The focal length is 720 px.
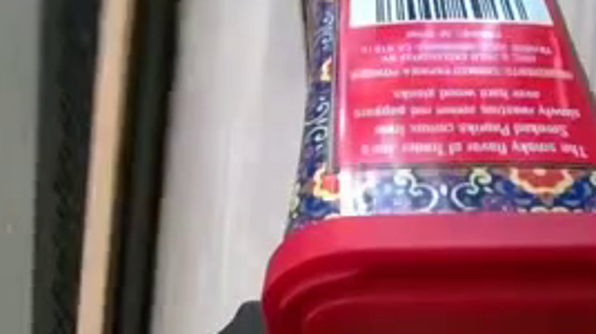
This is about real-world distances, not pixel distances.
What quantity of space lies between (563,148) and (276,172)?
31.4cm

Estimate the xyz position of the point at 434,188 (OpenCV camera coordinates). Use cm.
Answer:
(1.4, 0.2, 7.3)

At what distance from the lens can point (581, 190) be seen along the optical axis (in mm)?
72

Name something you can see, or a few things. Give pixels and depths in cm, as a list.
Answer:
- red paprika tin (459, 252): 6.7 cm

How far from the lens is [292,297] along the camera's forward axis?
72 millimetres

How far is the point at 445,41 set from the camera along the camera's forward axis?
9.1 cm

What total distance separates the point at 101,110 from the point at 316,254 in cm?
35.7

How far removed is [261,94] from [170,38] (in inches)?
2.32

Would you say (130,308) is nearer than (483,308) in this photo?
No

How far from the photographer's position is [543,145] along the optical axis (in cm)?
7.7

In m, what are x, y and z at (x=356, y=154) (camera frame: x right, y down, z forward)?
(0.007, -0.001, 0.078)

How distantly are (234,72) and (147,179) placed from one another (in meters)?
0.07

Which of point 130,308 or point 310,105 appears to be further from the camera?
point 130,308

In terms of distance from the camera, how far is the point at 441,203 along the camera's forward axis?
0.233ft

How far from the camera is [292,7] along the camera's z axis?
38.7cm

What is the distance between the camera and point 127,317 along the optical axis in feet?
1.30

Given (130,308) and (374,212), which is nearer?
(374,212)

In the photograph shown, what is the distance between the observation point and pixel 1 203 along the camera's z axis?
1.39 meters
